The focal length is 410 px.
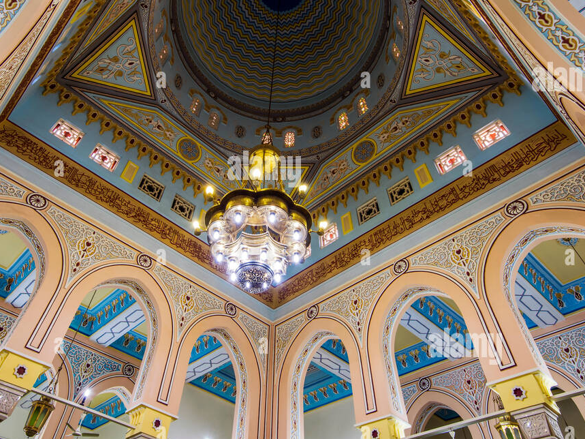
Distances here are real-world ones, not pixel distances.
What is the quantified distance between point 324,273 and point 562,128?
4624 mm

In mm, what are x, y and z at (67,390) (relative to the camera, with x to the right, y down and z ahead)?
(-4998, 3773, 8891)

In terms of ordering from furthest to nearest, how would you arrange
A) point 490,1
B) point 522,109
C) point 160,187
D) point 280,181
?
point 160,187, point 522,109, point 280,181, point 490,1

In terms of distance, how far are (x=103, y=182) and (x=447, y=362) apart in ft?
27.1

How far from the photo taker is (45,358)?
17.5 feet

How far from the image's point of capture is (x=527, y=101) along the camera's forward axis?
682 centimetres

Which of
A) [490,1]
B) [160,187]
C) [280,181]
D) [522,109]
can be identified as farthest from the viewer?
[160,187]

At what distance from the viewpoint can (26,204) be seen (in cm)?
601

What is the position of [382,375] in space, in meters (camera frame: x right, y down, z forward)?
(1.35, 2.39, 6.52)

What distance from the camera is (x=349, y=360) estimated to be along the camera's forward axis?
7063mm

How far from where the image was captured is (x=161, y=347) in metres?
6.60

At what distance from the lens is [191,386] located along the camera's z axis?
11124 mm

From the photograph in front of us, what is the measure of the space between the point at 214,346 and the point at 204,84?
251 inches

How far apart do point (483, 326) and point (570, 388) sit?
147 inches

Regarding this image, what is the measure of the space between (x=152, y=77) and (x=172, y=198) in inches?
98.3

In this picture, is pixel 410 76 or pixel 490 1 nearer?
pixel 490 1

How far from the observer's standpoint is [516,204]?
20.9 ft

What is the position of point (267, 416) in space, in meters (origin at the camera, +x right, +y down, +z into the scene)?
(-0.47, 3.47, 7.39)

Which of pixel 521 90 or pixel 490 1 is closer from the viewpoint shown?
pixel 490 1

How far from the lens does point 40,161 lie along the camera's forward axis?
20.9 ft

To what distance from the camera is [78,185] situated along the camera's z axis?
678 cm

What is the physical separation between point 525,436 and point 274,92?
864 centimetres

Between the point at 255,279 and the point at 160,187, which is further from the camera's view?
the point at 160,187
